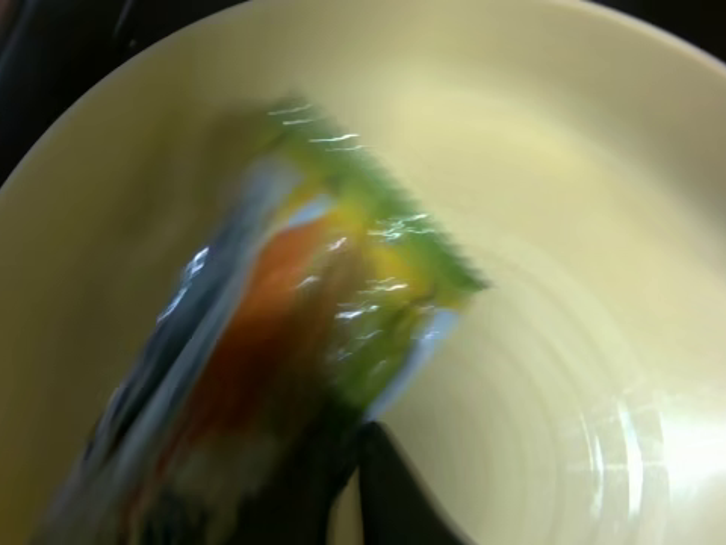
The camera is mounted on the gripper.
* **the yellow plate seen at column 601, row 421 sideways correction:** Right 54 millimeters.
* **sensor-to-snack wrapper seen at column 328, row 286 distance:** 99 millimeters.
* **remaining stroke from fingertips to the yellow plate seen at column 601, row 421:** 5 millimeters.
